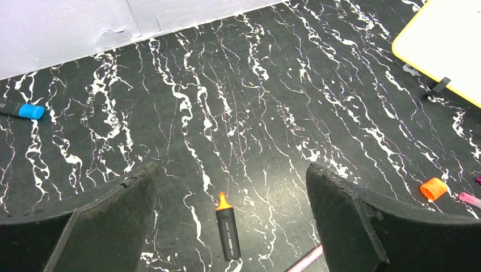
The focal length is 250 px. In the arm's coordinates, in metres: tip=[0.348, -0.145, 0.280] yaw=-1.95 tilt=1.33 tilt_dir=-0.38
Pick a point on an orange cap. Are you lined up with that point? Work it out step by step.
Orange cap: pixel (433, 188)
Going straight down, the gripper lands at: (232, 222)
Error right in the picture ≈ 0.325 m
Error up in the picture ≈ 0.051 m
Picture right, in the arm's axes = (cos(yaw), sin(yaw)) = (cos(-1.95), sin(-1.95)) = (-0.370, -0.929)
Picture up, in the arm's axes = (-sin(yaw), cos(yaw)) = (0.929, -0.370)
Move = error right * picture right + error up * picture up = 0.325 * (-0.370, -0.929) + 0.051 * (0.929, -0.370) = (-0.073, -0.321) m
Target = tip + move = (0.348, -0.145) + (-0.073, -0.321) = (0.275, -0.466) m
Length of the move = sqrt((-0.073)^2 + (-0.321)^2) = 0.329 m
Lined up (within 0.02 m)? 0.329 >= 0.02, so no
